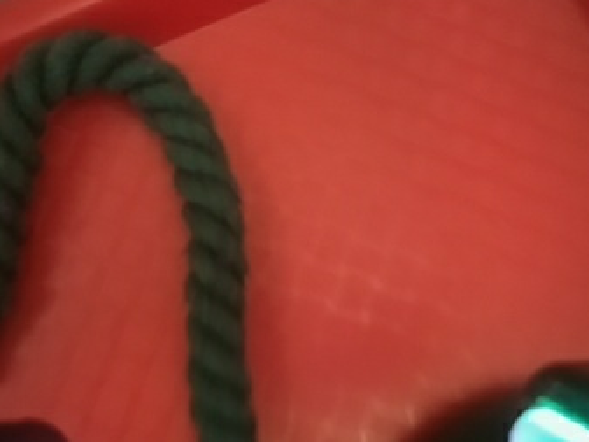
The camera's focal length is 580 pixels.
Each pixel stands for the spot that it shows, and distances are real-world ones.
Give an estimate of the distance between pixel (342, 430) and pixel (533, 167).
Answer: 0.075 m.
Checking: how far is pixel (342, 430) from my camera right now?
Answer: 0.121 m.
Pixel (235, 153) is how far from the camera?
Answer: 0.131 m.
